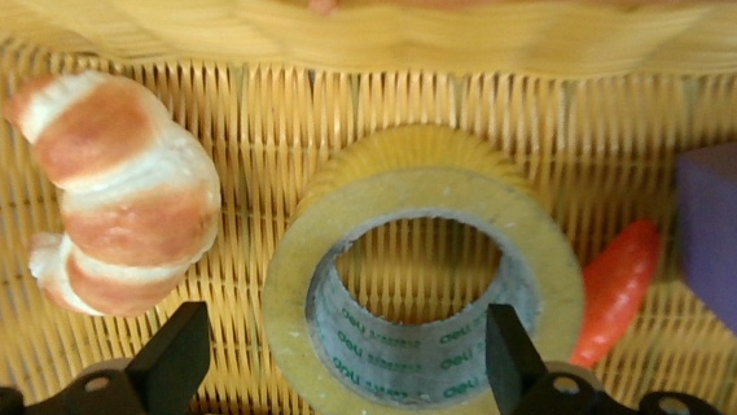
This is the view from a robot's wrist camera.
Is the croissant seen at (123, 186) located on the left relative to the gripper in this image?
yes
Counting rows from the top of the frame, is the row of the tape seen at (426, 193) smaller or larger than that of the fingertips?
smaller
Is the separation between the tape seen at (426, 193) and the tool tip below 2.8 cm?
no
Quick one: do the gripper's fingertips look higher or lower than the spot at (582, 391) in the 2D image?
higher
